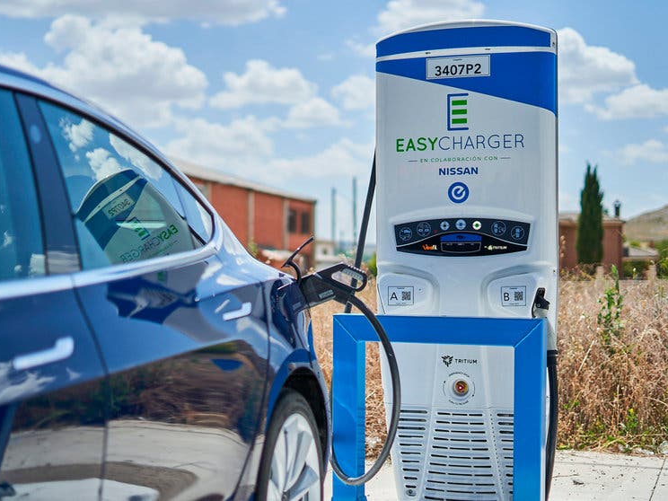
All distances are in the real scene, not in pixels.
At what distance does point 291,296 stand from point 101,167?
0.90 metres

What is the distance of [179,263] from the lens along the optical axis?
2.53m

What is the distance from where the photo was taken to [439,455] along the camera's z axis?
4610 millimetres

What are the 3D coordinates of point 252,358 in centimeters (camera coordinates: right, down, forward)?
(-24, 33, 276)

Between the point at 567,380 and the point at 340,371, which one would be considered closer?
the point at 340,371

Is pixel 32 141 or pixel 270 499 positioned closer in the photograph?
pixel 32 141

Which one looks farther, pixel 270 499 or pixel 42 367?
pixel 270 499

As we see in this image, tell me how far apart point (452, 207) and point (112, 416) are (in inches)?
113

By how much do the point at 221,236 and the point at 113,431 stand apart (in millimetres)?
1103

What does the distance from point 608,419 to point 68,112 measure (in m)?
5.28

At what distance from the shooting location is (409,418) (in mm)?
4688

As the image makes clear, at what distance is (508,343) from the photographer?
3.98 metres

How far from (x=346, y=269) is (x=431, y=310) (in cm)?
123

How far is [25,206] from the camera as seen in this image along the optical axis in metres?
2.06

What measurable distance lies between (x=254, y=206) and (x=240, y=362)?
114 feet

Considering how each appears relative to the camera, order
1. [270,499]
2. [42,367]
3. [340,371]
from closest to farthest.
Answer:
[42,367] < [270,499] < [340,371]

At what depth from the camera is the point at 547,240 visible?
15.1 ft

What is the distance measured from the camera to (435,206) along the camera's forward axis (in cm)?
464

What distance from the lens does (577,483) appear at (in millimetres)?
5499

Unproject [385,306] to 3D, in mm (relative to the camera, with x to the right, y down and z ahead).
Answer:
(269, 293, 4806)

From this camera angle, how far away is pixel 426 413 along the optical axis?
15.3 ft

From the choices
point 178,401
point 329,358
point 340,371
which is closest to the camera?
point 178,401

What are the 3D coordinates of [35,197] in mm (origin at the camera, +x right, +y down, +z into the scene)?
(-671, -118, 2050)
